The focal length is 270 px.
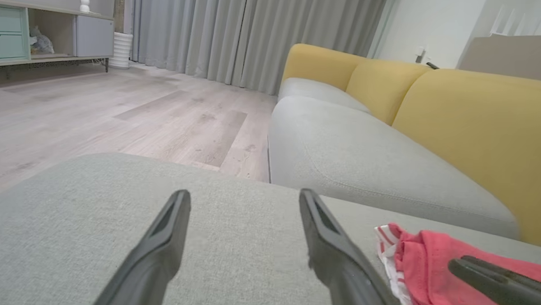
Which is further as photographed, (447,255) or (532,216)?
(532,216)

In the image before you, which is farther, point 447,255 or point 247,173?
point 247,173

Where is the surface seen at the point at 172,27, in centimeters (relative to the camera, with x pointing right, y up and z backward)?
(-123.8, 157.1, -345.9)

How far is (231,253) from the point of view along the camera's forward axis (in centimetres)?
25.6

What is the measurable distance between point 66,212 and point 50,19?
2.583 metres

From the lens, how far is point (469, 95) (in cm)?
112.6

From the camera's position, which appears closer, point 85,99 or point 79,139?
point 79,139

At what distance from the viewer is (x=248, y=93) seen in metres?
3.342

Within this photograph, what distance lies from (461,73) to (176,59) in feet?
10.510

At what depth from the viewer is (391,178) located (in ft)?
2.222

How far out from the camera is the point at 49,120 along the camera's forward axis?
1.295 metres

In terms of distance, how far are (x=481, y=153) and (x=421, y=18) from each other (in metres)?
1.865

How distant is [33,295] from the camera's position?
6.52 inches

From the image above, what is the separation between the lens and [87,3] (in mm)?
2366

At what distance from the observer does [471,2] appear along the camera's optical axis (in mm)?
1791

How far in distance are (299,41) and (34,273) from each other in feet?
12.079

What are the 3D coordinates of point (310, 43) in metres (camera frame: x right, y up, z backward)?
(0.478, 1.328, -3.531)
